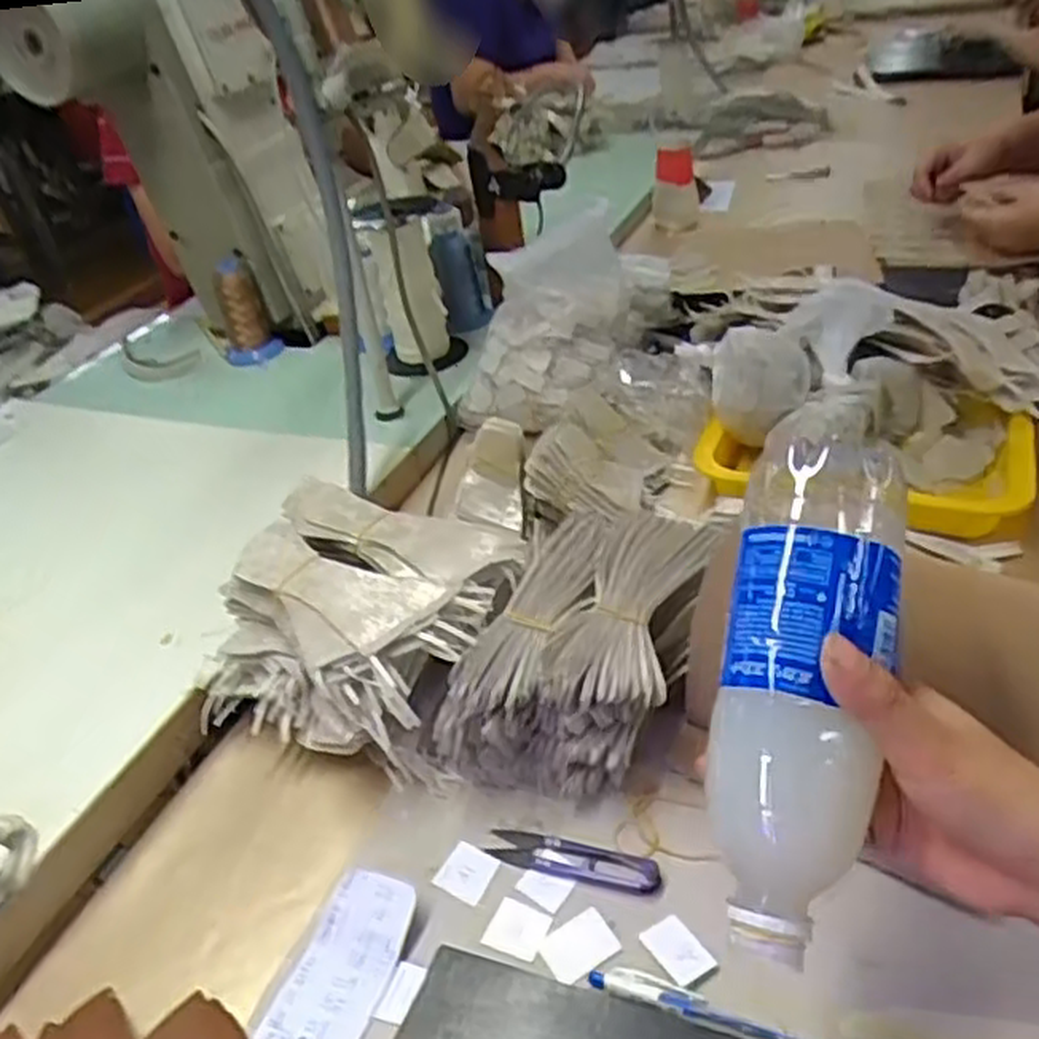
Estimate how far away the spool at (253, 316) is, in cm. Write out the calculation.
Edge pixels: (219, 261), (263, 364)
Real span ≈ 12.9 cm
Apparent span = √((263 − 219)² + (364 − 261)²) = 112 px
Focal length ≈ 910 px
Depth = focal length × real span / apparent span = 910 × 12.9 / 112 = 104.8 cm
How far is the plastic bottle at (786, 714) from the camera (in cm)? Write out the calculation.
Edge pixels: (847, 392), (764, 953)
Real span ≈ 22.9 cm
Apparent span = √((847 − 764)² + (953 − 392)²) = 567 px
Depth = focal length × real span / apparent span = 910 × 22.9 / 567 = 36.8 cm
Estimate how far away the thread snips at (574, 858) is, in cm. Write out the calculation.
Edge pixels: (485, 848), (661, 889)
Real span ≈ 10.1 cm
Apparent span = √((661 − 485)² + (889 − 848)²) = 181 px
Depth = focal length × real span / apparent span = 910 × 10.1 / 181 = 50.8 cm
